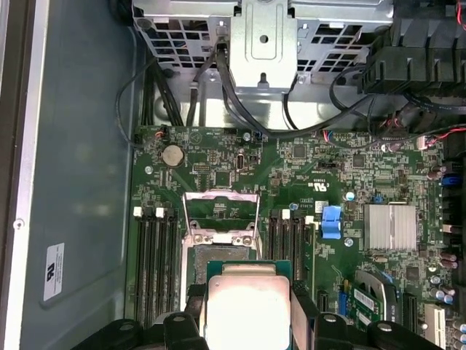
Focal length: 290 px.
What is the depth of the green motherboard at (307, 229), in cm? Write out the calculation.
Physical span: about 29.8 cm
Edge pixels: (129, 226), (440, 232)
Apparent span = sqrt((440 - 129)^2 + (232 - 226)^2) = 311 px
Depth = focal length * physical span / apparent span = 290 * 29.8 / 311 = 27.8 cm
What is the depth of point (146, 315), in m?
0.27
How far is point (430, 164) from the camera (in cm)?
28.0
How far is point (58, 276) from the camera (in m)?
0.17
